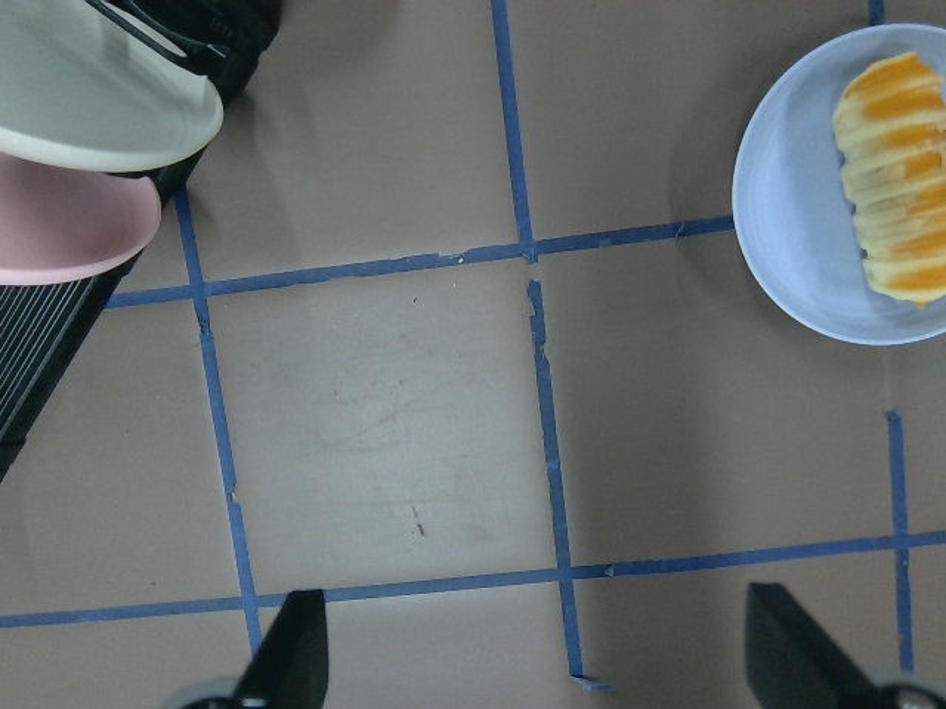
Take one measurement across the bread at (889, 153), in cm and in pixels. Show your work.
Actual size ≈ 14.5 cm
Edges: (889, 58), (889, 296)
Apparent size = 296 − 58 = 238 px
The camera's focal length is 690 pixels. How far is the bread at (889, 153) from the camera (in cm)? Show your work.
Depth = focal length × actual size / apparent size = 690 × 14.5 / 238 = 42.0 cm
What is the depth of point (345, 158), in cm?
47.4
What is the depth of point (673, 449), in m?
0.488
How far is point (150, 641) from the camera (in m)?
0.529
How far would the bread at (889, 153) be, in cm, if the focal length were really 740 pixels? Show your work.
Depth = focal length × actual size / apparent size = 740 × 14.5 / 238 = 45.1 cm
